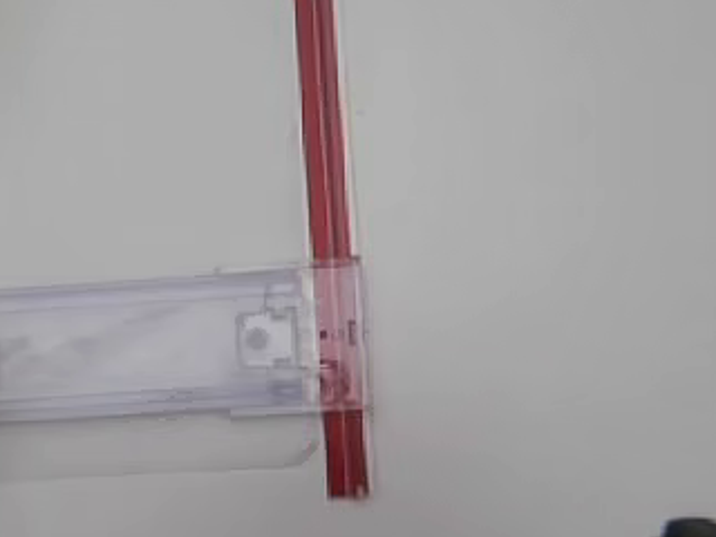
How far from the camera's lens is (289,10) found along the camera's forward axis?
0.28m

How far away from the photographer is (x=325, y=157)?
28.0 centimetres

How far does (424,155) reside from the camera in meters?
0.28

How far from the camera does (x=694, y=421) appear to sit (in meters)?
0.28

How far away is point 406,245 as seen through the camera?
10.96 inches

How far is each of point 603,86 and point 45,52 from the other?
14.3cm

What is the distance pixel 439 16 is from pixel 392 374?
3.63 inches

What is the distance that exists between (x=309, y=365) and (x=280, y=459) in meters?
0.03

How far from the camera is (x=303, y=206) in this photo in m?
0.28

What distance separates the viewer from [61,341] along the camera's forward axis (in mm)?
273

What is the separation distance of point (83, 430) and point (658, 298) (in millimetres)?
148

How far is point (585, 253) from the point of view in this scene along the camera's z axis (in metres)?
0.28

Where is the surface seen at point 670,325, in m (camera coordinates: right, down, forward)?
(0.077, 0.014, 0.278)

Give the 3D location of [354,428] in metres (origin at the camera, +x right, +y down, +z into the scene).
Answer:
(-0.001, 0.040, 0.274)

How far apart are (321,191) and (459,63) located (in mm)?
48

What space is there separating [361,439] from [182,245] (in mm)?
67

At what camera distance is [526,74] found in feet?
0.93

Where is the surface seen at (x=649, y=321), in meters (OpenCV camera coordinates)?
(0.072, 0.013, 0.278)
